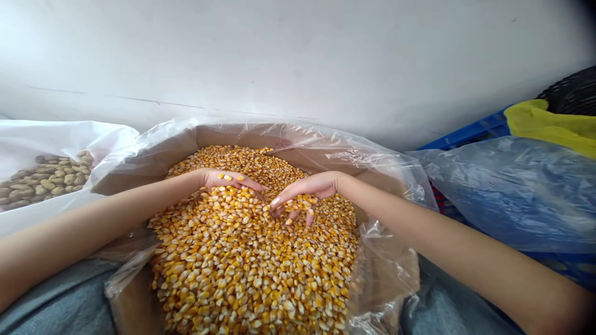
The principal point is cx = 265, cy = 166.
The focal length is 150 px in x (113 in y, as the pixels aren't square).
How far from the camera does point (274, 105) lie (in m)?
0.34

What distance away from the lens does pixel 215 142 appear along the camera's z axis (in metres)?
0.34

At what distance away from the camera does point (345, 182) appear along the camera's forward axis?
0.709 feet

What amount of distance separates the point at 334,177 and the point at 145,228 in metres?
0.30

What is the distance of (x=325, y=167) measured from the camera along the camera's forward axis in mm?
388

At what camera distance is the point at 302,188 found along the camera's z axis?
0.21m

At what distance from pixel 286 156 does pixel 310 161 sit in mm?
68

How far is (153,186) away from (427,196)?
0.39m

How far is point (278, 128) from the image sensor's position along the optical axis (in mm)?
330

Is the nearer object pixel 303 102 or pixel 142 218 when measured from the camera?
pixel 142 218

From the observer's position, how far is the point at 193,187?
23.1 centimetres

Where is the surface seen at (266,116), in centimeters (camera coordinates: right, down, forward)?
(0.2, -15.2, 33.4)

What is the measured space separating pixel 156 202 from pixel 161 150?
11.6 cm

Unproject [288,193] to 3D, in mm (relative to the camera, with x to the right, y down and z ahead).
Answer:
(32, 52, 209)

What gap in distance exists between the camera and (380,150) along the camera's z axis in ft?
0.92

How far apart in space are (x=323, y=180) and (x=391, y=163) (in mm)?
166

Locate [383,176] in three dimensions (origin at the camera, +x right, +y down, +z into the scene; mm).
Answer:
(226, 27, 281)

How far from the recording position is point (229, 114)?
322mm

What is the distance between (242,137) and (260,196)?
178mm
